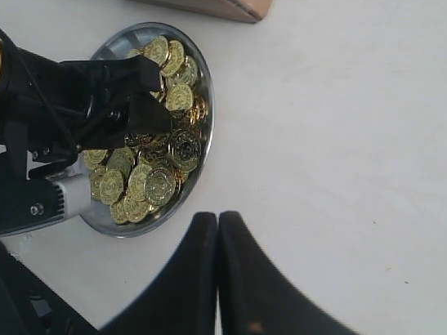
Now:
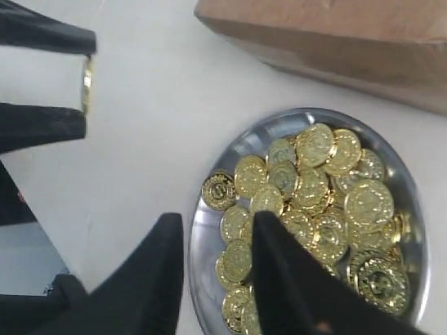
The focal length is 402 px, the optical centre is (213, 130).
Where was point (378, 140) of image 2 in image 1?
[190, 43]
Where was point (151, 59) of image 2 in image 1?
[17, 2]
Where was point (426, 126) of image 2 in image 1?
[223, 30]
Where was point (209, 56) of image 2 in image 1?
out of view
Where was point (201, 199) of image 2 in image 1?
hidden
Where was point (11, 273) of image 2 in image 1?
out of view
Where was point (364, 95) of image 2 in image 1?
[186, 12]
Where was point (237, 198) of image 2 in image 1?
hidden
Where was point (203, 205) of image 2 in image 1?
hidden
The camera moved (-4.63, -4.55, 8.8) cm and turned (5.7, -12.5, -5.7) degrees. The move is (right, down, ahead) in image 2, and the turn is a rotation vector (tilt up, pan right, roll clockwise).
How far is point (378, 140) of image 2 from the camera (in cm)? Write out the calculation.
Same point in image 1: (190, 43)
Lens distortion: small
Without the rotation = (190, 43) rotated by (-5.7, 12.5, 5.7) degrees = (285, 86)
Disparity in x = 285 - 378 = -93 px
Pixels from centre = 285 - 213 = 72 px
Depth = (focal length * move right - pixels from centre * move ahead) / disparity = (402 * (-4.63) - 72 * 8.8) / (-93) = (-1861.26 - 633.6) / (-93) = -2494.86 / (-93) = 26.8 cm
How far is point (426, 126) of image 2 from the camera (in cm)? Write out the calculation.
Same point in image 1: (223, 30)
Lens distortion: small
Without the rotation = (223, 30) rotated by (-5.7, 12.5, 5.7) degrees = (320, 75)
Disparity in x = 320 - 426 = -106 px
Pixels from centre = 320 - 213 = 107 px
Depth = (focal length * move right - pixels from centre * move ahead) / disparity = (402 * (-4.63) - 107 * 8.8) / (-106) = (-1861.26 - 941.6) / (-106) = -2802.86 / (-106) = 26.4 cm
